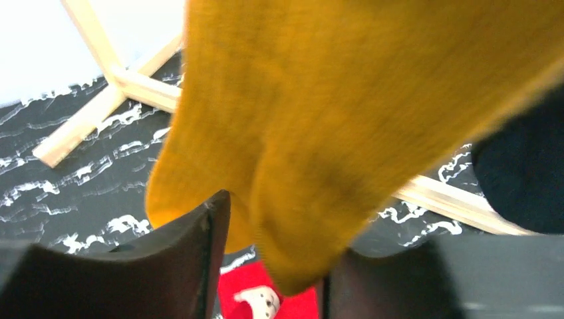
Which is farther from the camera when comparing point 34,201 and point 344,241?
point 34,201

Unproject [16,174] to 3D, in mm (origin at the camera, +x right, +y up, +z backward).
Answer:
(-316, -14, -339)

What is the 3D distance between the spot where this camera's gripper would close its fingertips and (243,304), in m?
0.168

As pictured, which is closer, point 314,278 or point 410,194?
point 314,278

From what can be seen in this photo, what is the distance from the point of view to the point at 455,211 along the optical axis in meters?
0.322

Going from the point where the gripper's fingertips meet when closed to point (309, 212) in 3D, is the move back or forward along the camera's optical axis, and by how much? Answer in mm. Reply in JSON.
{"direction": "back", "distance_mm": 44}

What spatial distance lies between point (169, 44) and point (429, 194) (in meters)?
0.425

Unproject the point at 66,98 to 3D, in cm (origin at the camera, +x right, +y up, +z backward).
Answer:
(-30.7, 9.2, -40.6)

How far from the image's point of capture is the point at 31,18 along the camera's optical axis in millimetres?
365

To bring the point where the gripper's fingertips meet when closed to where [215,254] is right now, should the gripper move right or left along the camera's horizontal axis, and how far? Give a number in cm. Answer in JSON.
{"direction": "left", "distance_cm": 1.9}

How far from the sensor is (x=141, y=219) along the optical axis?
0.316 meters

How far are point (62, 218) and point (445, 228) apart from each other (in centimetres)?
42.8

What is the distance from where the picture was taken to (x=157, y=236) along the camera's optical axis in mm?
85

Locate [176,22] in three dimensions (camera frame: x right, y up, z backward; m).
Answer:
(-0.169, 0.223, -0.457)

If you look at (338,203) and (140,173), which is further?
(140,173)

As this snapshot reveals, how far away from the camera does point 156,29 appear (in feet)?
1.480

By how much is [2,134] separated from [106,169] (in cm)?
15.5

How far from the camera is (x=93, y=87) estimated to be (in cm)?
41.9

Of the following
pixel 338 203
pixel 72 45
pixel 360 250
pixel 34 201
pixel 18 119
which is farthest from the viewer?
pixel 72 45

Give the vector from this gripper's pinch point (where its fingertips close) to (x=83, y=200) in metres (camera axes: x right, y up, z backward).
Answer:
(-0.219, -0.026, -0.176)

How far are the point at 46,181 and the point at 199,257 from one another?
349 mm

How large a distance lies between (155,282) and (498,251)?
6.0cm

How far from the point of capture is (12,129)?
1.224ft

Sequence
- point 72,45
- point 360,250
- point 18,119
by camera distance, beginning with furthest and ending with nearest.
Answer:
1. point 72,45
2. point 18,119
3. point 360,250

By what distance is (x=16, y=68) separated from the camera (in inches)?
15.59

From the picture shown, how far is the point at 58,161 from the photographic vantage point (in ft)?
1.143

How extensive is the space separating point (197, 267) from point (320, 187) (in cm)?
4.8
